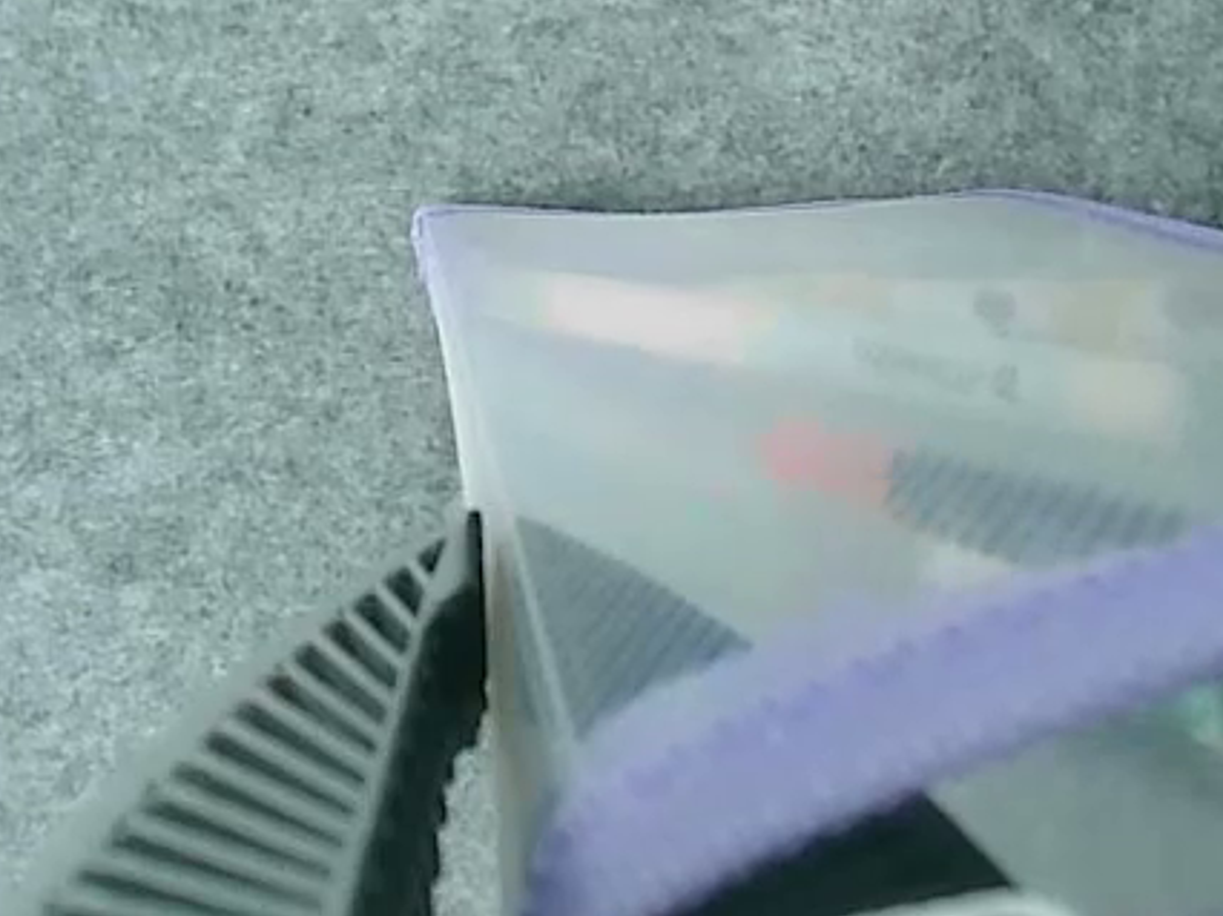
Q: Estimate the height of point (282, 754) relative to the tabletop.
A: Roughly 17.7 cm.
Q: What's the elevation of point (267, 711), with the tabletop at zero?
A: Roughly 17.2 cm.
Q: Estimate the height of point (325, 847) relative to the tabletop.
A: Roughly 18.6 cm.
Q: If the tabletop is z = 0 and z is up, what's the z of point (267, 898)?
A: Roughly 19.1 cm.
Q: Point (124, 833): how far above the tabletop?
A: Roughly 18.6 cm.
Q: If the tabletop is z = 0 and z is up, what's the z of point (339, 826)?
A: Roughly 18.4 cm.
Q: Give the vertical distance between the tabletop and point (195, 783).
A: Roughly 18.1 cm.
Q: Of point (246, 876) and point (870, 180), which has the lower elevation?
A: Point (870, 180).
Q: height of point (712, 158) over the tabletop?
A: Roughly 0.0 cm.
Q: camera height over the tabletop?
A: Roughly 27.6 cm.
